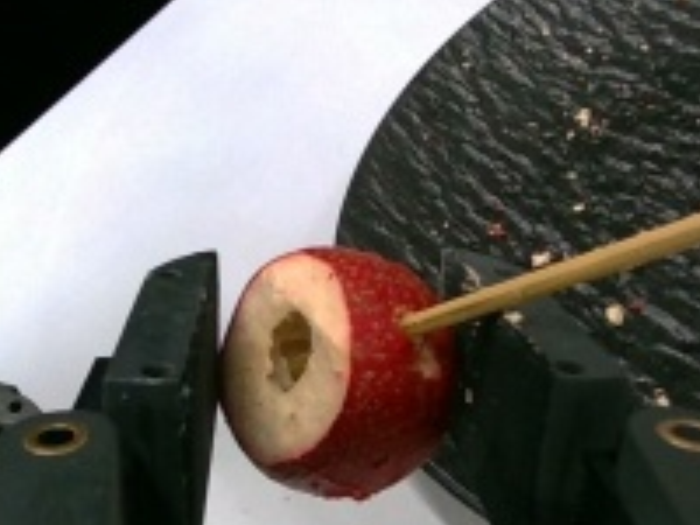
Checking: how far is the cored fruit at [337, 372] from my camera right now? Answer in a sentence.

I'd say 87 millimetres.

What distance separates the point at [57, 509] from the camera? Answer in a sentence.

The point at [57, 509] sits about 58 millimetres away.

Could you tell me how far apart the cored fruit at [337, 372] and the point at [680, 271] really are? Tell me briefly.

approx 111 millimetres

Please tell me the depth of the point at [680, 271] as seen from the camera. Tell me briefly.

Somewhere near 170 millimetres.

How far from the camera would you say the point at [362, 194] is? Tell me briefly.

Somewhere near 224 millimetres.

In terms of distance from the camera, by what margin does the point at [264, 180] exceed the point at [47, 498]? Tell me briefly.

Approximately 243 millimetres.

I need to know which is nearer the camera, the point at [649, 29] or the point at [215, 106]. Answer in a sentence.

I'd say the point at [649, 29].

